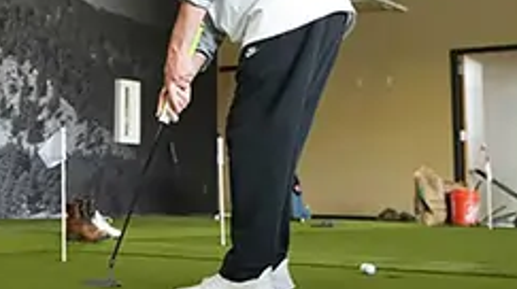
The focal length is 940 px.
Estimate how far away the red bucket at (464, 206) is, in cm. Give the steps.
Edges: (463, 186), (463, 226)
True span ~ 39.7 cm
Span in pixels = 226 - 186 = 40 px
Depth = focal length * true span / span in pixels = 940 * 39.7 / 40 = 933.0 cm
